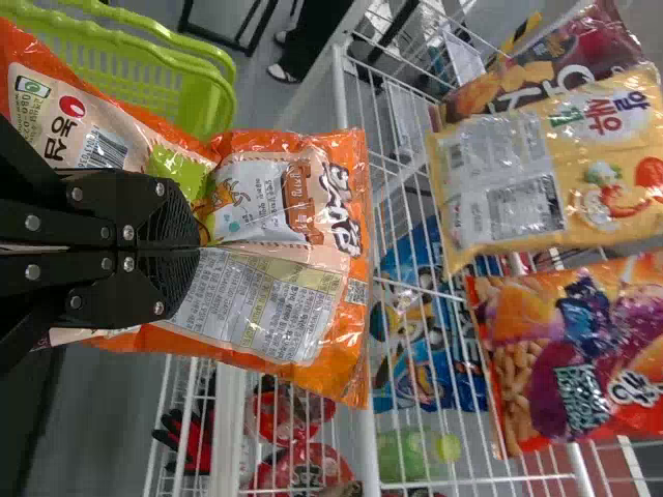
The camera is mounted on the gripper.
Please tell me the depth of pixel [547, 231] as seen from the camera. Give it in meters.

0.39

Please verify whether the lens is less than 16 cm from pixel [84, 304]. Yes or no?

Yes

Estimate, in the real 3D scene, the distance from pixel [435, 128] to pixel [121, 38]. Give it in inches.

16

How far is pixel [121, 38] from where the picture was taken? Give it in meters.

0.43

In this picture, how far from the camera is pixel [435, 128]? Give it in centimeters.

58

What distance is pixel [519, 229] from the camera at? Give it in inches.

16

